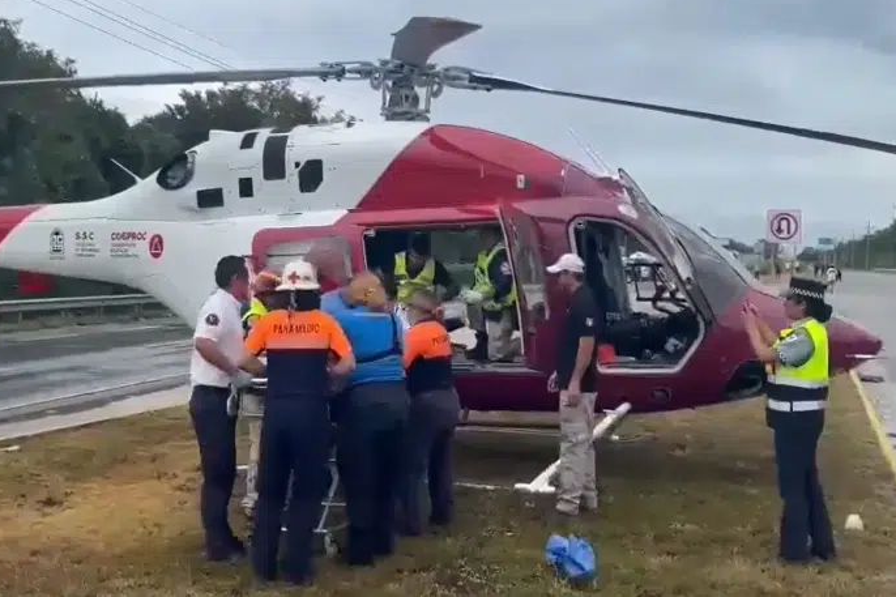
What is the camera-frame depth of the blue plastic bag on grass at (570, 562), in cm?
686.7
